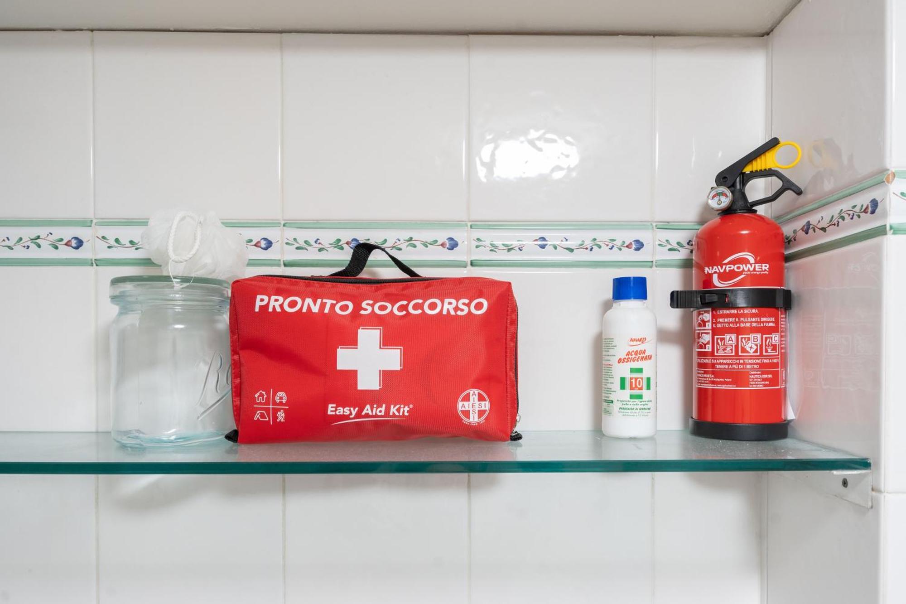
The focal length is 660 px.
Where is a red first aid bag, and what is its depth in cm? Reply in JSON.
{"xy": [373, 356], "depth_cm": 61.5}
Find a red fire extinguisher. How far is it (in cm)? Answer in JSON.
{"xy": [741, 306], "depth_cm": 63.9}
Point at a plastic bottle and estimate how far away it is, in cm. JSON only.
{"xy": [628, 362], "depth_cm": 65.6}
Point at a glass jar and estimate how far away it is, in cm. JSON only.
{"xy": [169, 361], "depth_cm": 66.3}
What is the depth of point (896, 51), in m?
0.553
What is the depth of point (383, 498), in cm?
74.0
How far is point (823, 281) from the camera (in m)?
0.630
